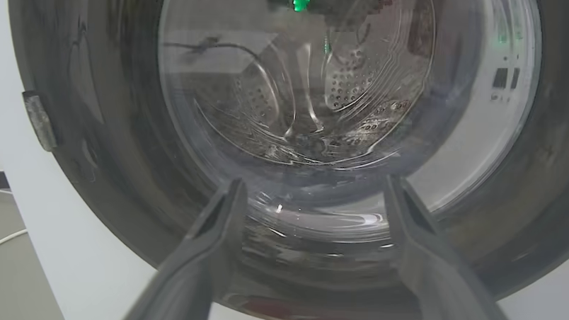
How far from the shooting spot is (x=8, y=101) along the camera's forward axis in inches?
12.21

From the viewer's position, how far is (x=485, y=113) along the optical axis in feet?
1.20

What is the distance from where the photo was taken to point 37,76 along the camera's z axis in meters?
0.27

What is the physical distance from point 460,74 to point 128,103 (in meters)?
0.32

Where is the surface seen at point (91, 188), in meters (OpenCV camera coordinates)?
(-0.166, 0.025, 0.322)

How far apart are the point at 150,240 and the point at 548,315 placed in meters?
0.77

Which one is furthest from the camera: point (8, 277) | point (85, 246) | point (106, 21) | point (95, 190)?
point (8, 277)

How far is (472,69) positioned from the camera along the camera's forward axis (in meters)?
0.35

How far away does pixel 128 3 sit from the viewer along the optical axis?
276 mm

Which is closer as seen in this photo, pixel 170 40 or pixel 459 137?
pixel 170 40

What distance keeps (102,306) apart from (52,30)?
327mm

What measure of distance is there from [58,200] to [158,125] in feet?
0.43

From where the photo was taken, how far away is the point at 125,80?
0.987ft

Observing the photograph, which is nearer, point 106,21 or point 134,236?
point 106,21

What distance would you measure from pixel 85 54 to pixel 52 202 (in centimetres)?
16.7

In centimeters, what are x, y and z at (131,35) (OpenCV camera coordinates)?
(-12.0, -9.8, 29.0)

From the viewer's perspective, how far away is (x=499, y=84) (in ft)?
1.14

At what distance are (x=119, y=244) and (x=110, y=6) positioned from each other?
24.4cm

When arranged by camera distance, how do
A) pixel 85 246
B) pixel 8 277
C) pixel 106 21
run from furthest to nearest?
pixel 8 277 → pixel 85 246 → pixel 106 21

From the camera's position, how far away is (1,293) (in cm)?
70.7

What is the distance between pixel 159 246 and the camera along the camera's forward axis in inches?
13.88

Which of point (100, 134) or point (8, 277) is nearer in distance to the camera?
point (100, 134)

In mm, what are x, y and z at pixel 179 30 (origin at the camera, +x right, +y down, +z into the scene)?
(-90, -111, 312)
